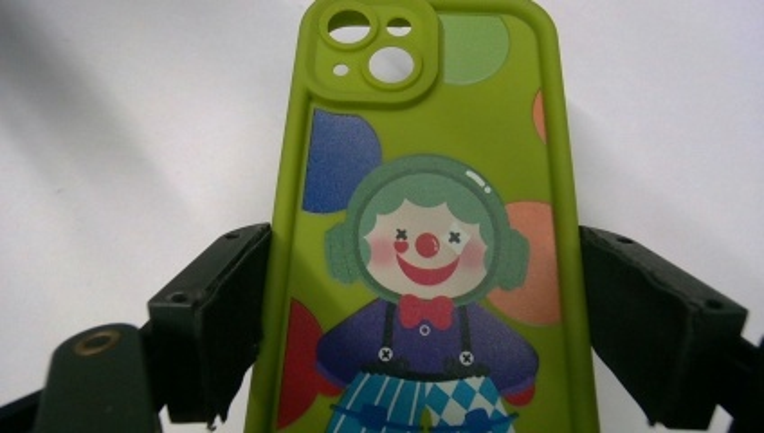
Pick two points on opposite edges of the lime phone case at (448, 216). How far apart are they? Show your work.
True size ≈ 6.4 cm
Edge pixels: (274, 216), (575, 216)
Apparent size = 575 - 274 = 301 px
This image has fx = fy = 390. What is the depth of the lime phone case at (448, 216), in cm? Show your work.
Distance from the camera = focal length × true size / apparent size = 390 × 6.4 / 301 = 8.3 cm
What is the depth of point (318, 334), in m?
0.078
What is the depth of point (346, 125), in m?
0.093
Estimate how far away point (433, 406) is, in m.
0.073
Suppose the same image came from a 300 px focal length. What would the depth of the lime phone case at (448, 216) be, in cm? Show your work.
Distance from the camera = focal length × true size / apparent size = 300 × 6.4 / 301 = 6.4 cm
